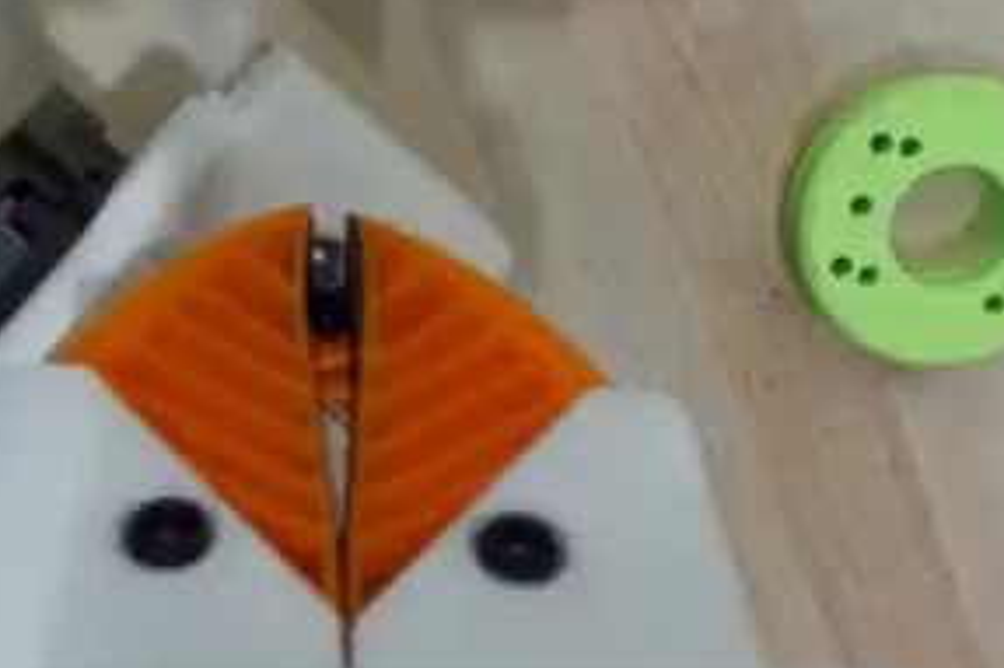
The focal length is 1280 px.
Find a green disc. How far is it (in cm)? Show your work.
Location: (942, 299)
Edge pixels: (942, 75), (942, 361)
Apparent size = 361 - 75 = 286 px
Physical size ~ 8.7 cm
Distance = focal length * physical size / apparent size = 1280 * 8.7 / 286 = 38.9 cm
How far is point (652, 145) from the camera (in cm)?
39.2
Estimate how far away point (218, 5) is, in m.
0.382
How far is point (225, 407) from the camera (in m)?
0.165
